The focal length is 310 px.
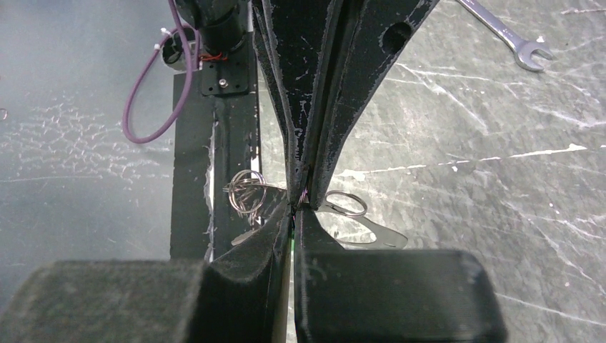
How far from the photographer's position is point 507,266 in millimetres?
363

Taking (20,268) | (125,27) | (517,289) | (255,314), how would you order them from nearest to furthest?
(255,314)
(517,289)
(20,268)
(125,27)

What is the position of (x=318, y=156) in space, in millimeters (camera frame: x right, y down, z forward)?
(4, -5, 116)

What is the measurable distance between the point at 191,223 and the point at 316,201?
1.018 ft

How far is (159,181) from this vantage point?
1.372 ft

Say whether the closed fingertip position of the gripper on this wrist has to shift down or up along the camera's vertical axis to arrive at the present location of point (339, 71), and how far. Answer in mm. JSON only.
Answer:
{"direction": "up", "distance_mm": 48}

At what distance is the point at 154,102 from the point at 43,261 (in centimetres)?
25.3

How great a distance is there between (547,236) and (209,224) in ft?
1.366

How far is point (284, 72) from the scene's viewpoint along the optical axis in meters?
0.090

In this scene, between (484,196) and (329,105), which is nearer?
(329,105)

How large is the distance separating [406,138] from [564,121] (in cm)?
21.6

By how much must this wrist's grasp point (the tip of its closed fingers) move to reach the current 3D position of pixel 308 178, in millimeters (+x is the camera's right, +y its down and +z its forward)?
(6, -15, -24)

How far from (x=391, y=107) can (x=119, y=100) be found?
40.5cm

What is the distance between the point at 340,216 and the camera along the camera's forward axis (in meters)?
0.393

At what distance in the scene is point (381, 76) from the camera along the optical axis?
0.308ft

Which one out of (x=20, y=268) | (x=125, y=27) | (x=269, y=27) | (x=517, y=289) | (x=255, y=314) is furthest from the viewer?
(x=125, y=27)

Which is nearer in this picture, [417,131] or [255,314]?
[255,314]

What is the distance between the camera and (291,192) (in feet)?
0.428

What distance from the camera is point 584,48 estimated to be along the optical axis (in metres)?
0.455

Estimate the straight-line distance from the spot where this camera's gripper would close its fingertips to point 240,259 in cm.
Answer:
7.1

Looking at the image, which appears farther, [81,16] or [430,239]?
[81,16]

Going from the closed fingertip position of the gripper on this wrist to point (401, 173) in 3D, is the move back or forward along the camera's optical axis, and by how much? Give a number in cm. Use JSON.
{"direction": "forward", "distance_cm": 25.8}

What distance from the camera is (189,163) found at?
1.390 ft

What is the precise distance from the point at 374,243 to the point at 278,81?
0.323 metres

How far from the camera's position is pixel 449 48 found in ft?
1.536

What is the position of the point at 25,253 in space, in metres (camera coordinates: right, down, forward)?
(-0.366, 0.107, 0.397)

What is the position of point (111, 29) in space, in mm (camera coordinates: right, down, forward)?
(-329, -235, 513)
